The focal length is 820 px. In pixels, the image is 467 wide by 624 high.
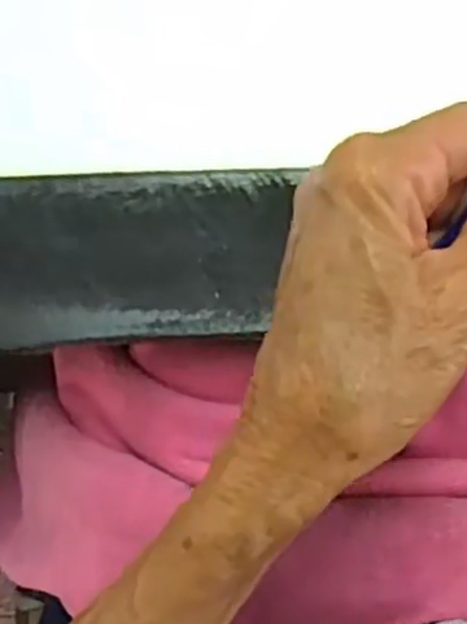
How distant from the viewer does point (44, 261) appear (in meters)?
0.27

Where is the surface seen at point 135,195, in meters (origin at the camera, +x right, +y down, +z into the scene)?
(-0.030, -0.035, 0.277)

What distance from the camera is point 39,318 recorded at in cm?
27.4

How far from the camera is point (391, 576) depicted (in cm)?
30.6

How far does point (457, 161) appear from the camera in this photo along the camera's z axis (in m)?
0.21

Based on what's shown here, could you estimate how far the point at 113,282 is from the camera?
0.27 m

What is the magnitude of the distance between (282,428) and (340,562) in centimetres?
13.6

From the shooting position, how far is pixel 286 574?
1.007 ft

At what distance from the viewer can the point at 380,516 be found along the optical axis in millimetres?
312

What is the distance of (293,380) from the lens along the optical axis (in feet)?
0.63

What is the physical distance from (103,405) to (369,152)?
0.627 ft

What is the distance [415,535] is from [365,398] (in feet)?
0.47

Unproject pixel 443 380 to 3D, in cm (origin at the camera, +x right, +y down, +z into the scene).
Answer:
(5.1, 1.6, 19.3)

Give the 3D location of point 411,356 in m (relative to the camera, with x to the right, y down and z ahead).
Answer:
(0.042, 0.010, 0.190)

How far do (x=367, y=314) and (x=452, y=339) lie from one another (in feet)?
0.07

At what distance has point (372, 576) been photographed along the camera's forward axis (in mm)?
307
